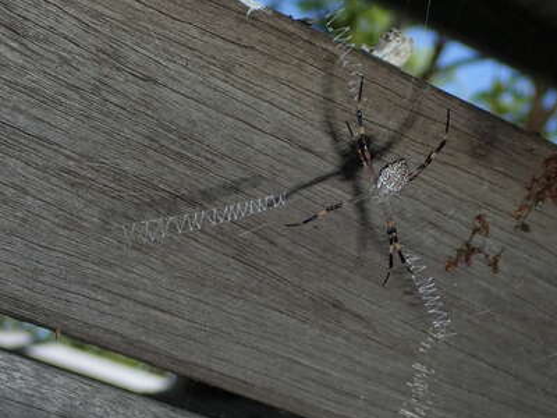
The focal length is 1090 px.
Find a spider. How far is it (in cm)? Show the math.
Location: (382, 180)
Opposite edges: (362, 77), (385, 283)
Span in pixels = sqrt((385 - 362)**2 + (283 - 77)**2) = 207 px
Real span ~ 5.8 cm
Distance = focal length * real span / span in pixels = 1090 * 5.8 / 207 = 30.5 cm
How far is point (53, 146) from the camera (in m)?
0.273
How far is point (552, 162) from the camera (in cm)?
33.0
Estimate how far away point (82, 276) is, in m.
0.278
